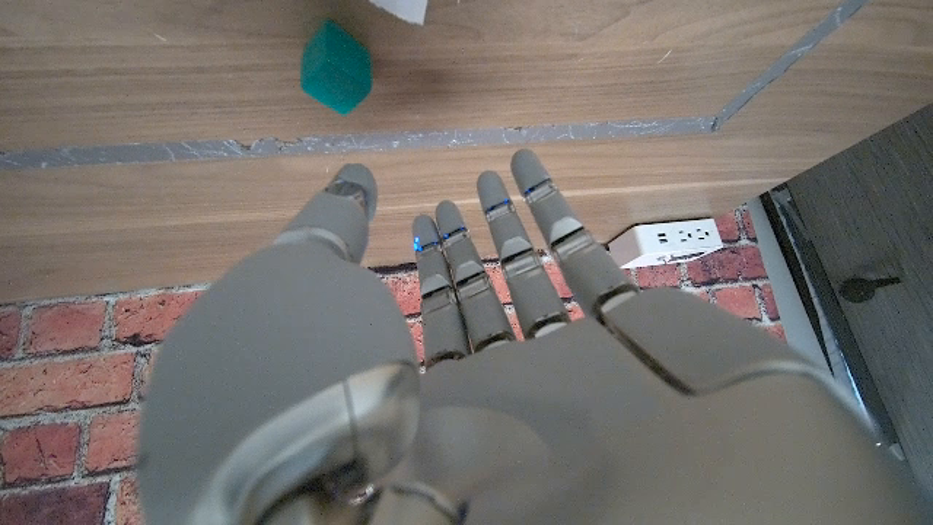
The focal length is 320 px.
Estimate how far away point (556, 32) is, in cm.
17.9
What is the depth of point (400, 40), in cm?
16.9
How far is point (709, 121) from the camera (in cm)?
27.4
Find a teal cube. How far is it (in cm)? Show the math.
Position in the image: (337, 67)
Opposite edges: (314, 98), (359, 41)
Size in pixels = sqrt((359 - 314)^2 + (98 - 41)^2) = 73 px
Actual size: about 3.5 cm
Depth = focal length * actual size / size in pixels = 320 * 3.5 / 73 = 15.3 cm
